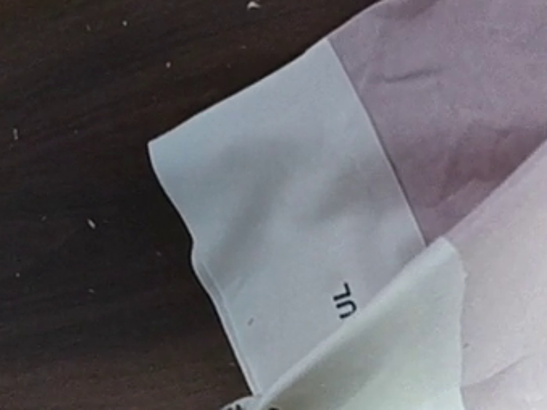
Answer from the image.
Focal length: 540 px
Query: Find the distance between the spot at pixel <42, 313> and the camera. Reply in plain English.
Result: Around 0.214 metres.
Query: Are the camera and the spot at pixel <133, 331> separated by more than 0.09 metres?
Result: yep
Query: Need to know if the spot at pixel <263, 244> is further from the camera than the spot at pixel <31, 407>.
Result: nope
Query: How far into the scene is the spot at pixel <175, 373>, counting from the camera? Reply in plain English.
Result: 0.198 metres.
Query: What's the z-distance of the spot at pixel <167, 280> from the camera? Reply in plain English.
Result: 0.200 metres, roughly.
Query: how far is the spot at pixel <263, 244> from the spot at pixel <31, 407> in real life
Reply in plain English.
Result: Somewhere around 0.133 metres.
